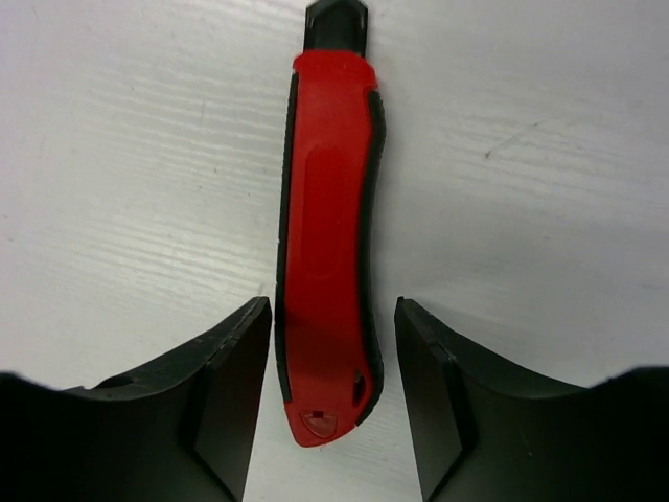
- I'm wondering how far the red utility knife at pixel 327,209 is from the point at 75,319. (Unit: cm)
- 12.9 cm.
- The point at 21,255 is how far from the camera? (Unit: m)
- 0.175 m.
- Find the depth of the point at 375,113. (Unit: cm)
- 12.7 cm.
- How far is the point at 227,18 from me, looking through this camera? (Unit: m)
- 0.138 m.
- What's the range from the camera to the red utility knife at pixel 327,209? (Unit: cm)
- 13.3 cm.
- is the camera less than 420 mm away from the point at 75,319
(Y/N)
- Y.
